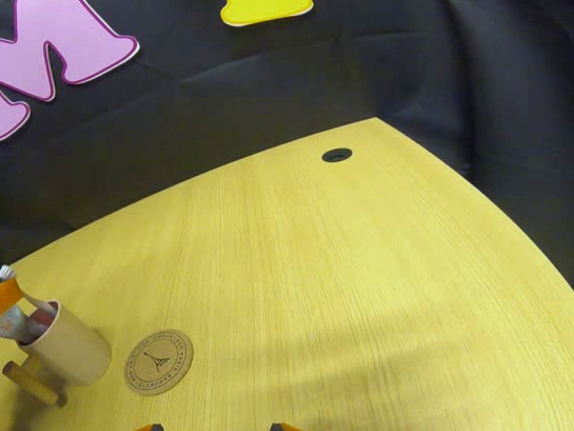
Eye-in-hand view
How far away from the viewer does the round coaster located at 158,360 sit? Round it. roughly 0.32 meters
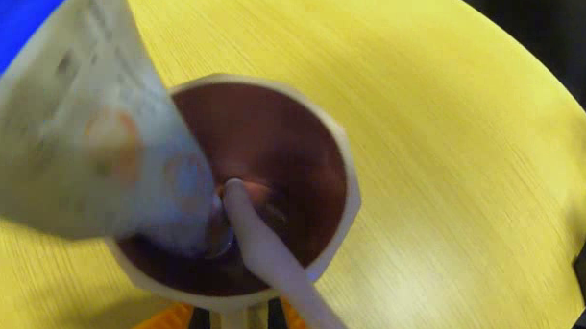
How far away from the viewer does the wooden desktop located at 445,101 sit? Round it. roughly 0.24 meters
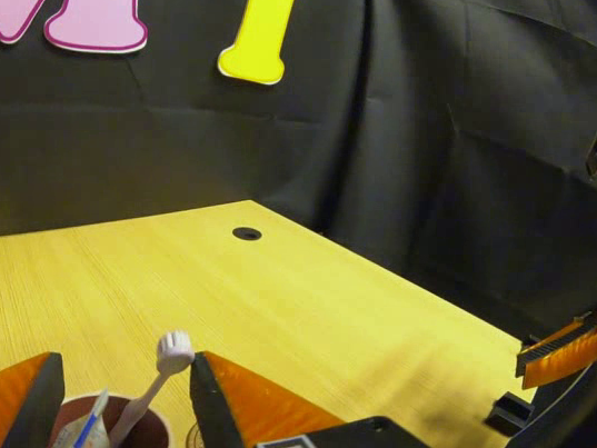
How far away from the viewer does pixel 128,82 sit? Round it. roughly 0.41 meters
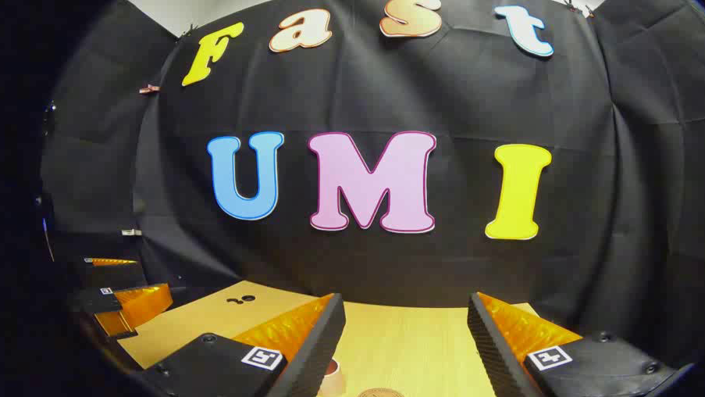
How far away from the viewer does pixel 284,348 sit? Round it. roughly 0.09 meters
